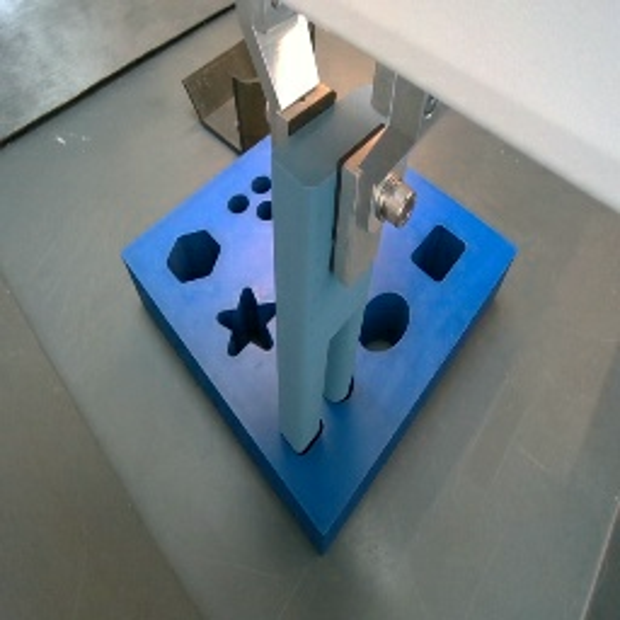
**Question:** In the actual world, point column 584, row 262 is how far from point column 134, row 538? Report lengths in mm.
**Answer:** 423 mm.

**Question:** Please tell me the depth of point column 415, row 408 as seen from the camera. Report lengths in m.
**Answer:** 0.253 m.

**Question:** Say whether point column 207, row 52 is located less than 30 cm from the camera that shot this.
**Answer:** No.

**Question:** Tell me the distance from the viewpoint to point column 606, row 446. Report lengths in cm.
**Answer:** 28.0 cm.

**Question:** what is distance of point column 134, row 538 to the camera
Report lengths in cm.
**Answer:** 24.1 cm.

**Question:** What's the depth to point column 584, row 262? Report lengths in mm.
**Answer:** 360 mm.

